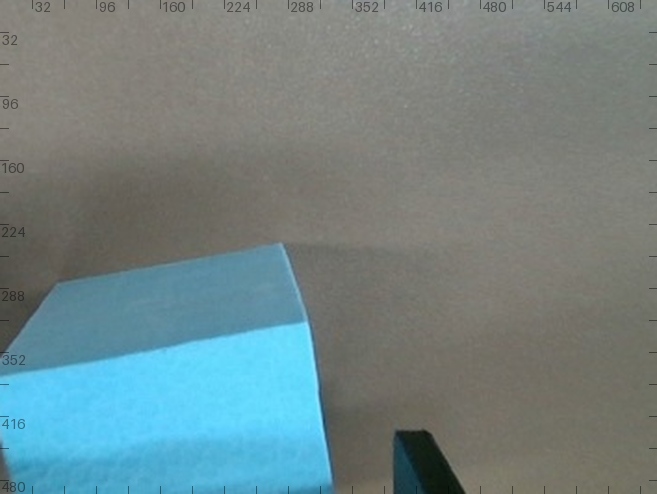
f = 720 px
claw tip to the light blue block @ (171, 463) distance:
3.7cm.
